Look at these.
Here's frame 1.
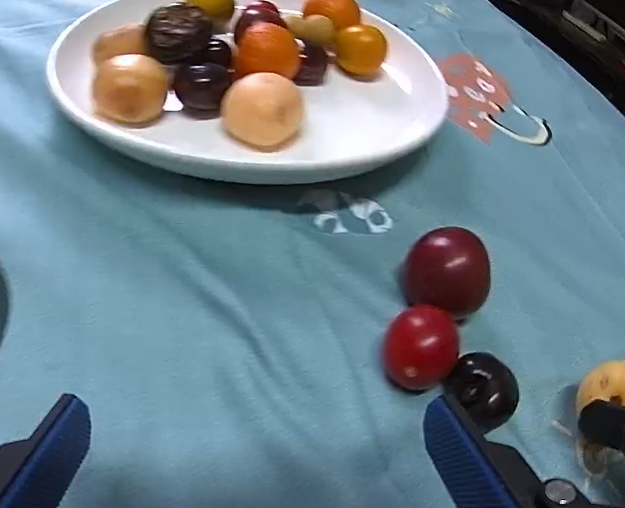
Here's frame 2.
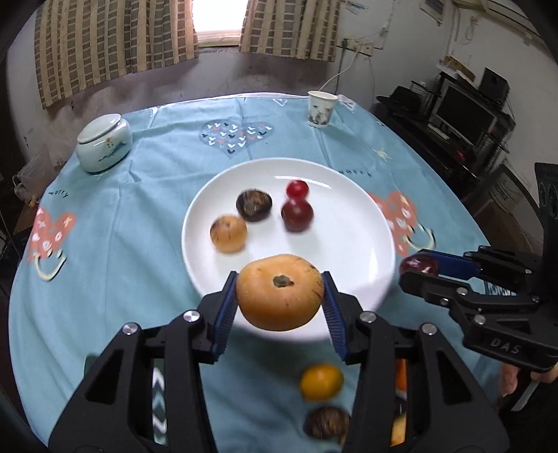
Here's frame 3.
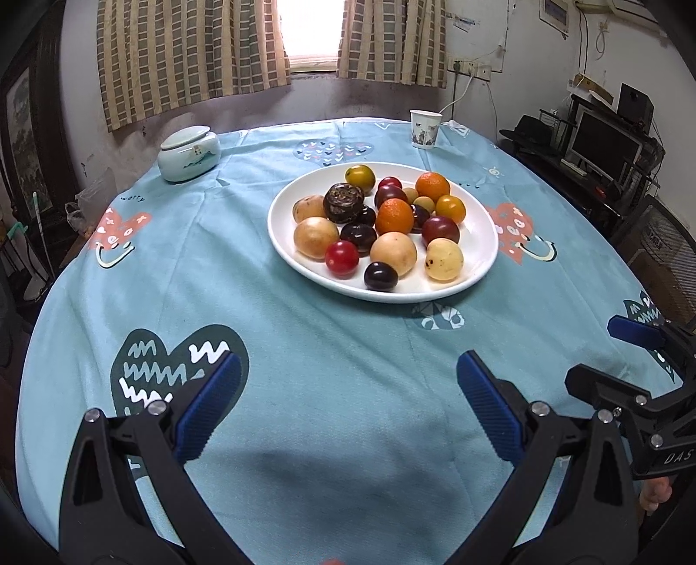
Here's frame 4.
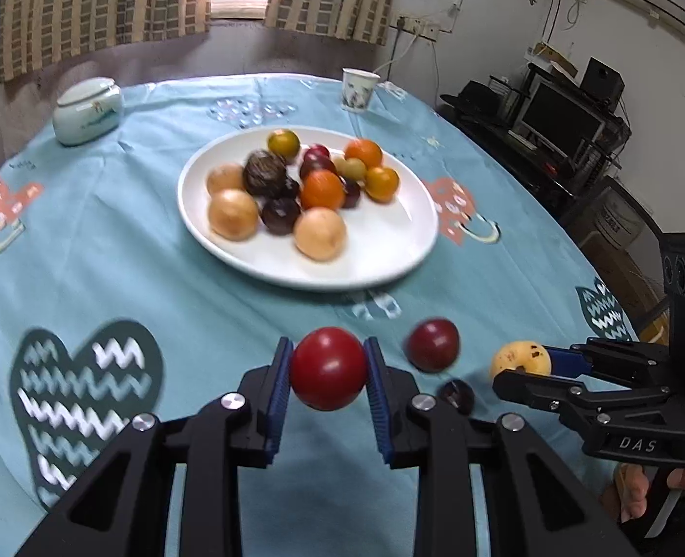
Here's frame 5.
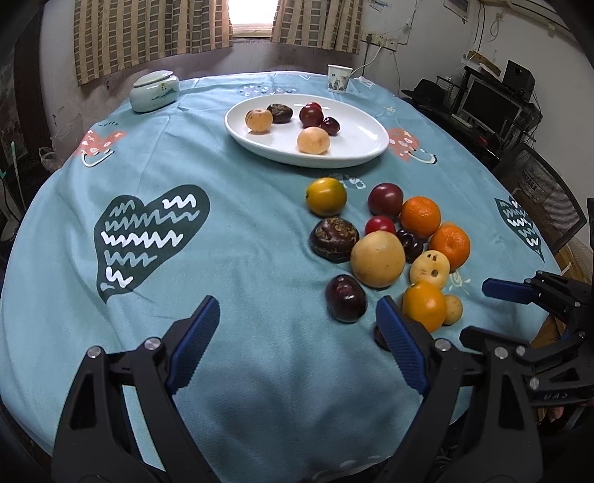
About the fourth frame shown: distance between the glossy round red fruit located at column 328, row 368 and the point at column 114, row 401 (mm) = 153
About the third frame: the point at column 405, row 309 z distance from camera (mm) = 231
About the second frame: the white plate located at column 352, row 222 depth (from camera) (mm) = 290
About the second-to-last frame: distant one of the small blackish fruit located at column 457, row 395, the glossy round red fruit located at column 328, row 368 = small blackish fruit
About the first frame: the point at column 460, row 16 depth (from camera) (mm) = 459
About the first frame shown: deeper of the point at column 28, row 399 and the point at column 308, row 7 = point at column 308, row 7
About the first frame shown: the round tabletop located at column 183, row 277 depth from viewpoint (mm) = 180
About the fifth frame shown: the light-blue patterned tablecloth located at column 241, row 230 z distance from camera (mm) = 205
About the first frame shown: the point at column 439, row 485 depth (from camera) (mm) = 147
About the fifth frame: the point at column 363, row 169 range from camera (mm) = 297
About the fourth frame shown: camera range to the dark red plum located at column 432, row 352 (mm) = 193
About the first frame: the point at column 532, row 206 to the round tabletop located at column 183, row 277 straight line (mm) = 219
